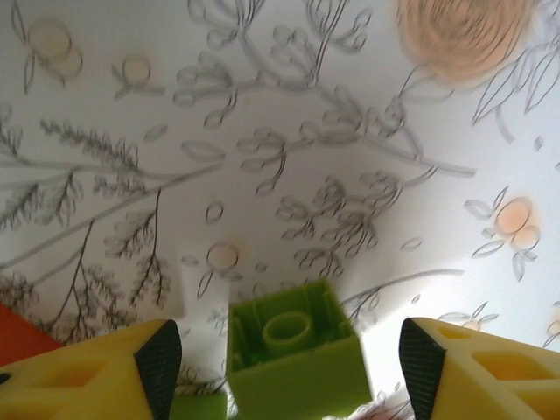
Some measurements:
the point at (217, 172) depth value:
94 millimeters.
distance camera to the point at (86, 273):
96 millimeters.
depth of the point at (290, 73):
90 millimeters.
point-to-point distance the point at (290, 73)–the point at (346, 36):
18 millimeters.
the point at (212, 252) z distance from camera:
99 millimeters.
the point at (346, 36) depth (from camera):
90 millimeters.
